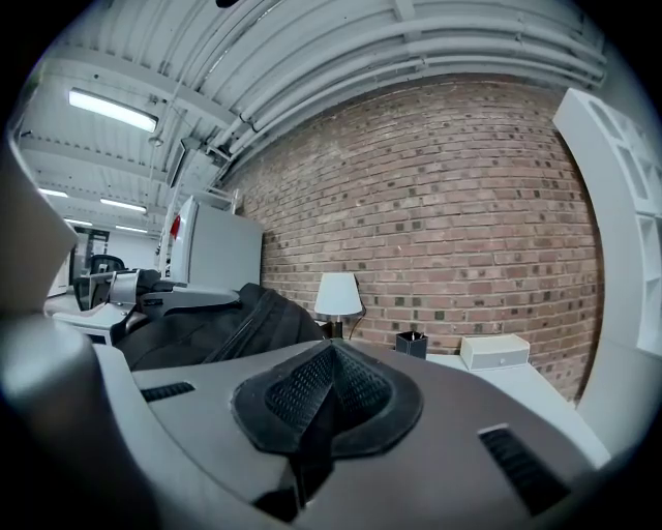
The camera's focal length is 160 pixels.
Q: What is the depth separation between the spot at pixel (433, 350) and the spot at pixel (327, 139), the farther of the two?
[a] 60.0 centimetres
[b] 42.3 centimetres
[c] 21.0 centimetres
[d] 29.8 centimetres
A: b
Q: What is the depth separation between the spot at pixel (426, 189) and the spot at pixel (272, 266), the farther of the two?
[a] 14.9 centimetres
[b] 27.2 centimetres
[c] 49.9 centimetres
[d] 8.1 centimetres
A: c
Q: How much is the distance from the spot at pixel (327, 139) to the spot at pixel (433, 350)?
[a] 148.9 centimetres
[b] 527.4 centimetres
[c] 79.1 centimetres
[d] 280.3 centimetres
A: a
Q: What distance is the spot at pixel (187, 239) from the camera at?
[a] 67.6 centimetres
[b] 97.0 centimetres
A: a
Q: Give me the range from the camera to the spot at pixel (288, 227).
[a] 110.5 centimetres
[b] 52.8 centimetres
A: a
